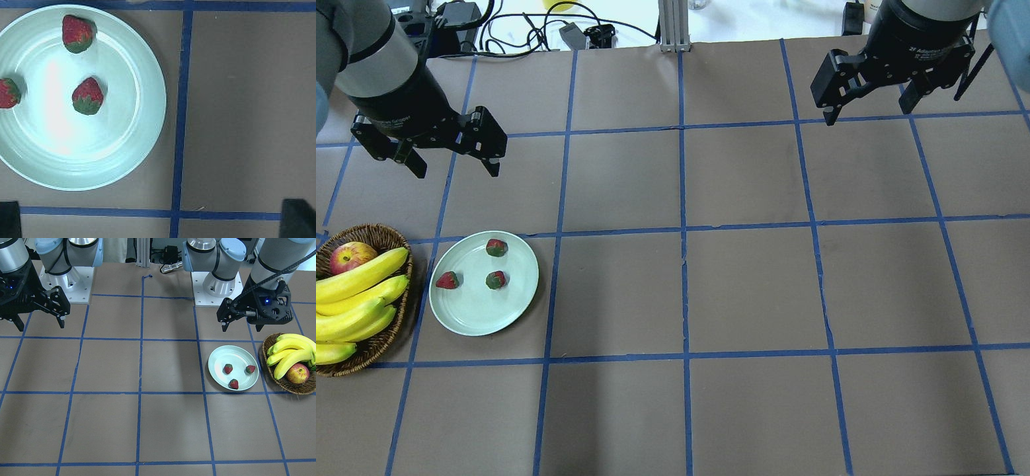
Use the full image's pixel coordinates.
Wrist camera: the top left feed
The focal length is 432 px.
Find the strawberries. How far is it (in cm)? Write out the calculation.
Location: (86, 95)
Edges: (76, 109), (99, 87)
Size in the image = sqrt((99 - 76)^2 + (109 - 87)^2) = 32 px
True size ≈ 3.3 cm
Distance = focal length * true size / size in the image = 432 * 3.3 / 32 = 44.5 cm
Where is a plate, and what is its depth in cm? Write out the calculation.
Location: (54, 140)
Edges: (70, 5), (70, 190)
Size in the image = 190 - 5 = 185 px
True size ≈ 19.7 cm
Distance = focal length * true size / size in the image = 432 * 19.7 / 185 = 46.0 cm
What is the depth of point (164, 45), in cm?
44.9
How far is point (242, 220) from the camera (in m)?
0.499
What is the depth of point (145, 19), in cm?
44.3
